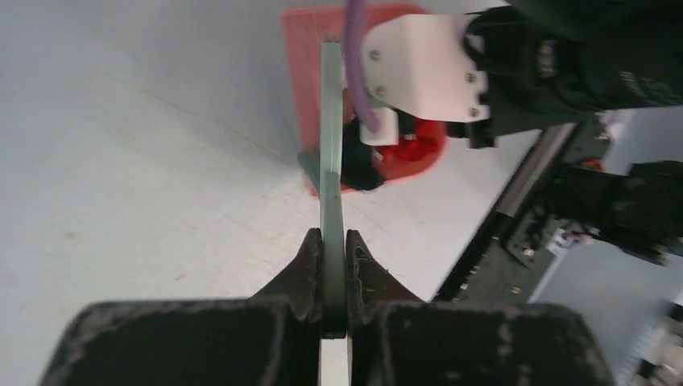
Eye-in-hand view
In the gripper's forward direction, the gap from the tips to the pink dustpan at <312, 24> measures 172 millimeters.
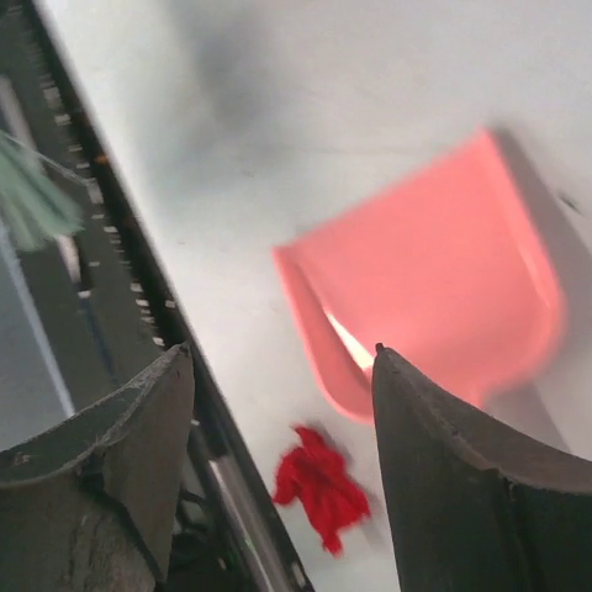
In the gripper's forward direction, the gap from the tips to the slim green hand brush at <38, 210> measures 121 millimeters.
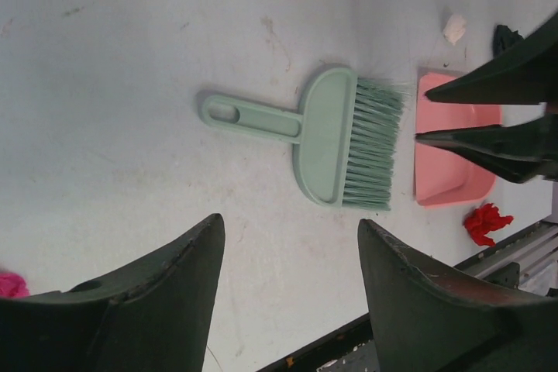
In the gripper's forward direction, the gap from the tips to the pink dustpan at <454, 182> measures 185 millimeters.
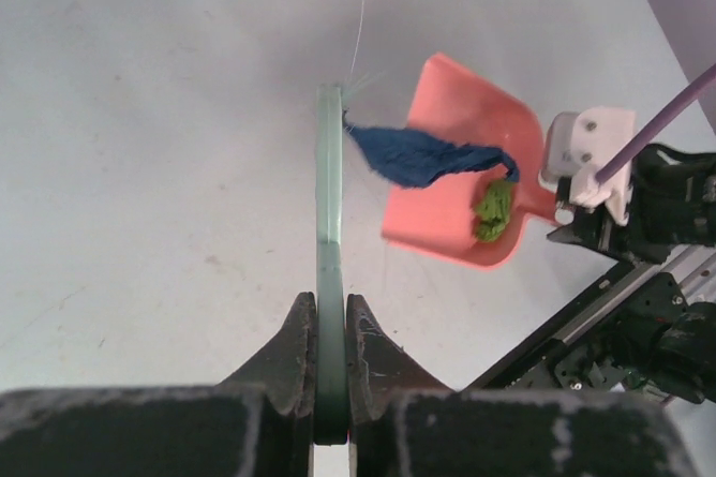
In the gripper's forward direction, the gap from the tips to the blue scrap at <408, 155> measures 187 millimeters.
